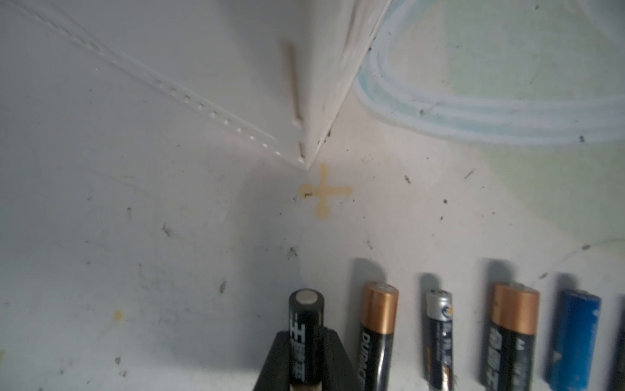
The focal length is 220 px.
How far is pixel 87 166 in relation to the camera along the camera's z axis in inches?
4.07

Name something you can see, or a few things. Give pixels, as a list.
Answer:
- black battery (306, 311)

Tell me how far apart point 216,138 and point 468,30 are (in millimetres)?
124

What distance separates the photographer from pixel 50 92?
10.4 centimetres

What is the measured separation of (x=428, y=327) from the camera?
9.5 cm

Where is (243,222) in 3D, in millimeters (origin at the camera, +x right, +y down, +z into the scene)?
(-29, 8, 102)

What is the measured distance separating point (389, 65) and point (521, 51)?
2.34 inches

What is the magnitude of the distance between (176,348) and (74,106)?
118 millimetres

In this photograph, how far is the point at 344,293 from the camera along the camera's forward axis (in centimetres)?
10.1

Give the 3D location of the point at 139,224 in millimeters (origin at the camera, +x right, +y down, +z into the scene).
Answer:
(-79, 9, 103)

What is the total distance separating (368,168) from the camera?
0.100m

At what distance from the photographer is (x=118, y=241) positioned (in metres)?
0.103

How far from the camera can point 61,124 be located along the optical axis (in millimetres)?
104

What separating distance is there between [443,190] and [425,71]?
0.168 feet

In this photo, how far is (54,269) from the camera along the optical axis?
104mm
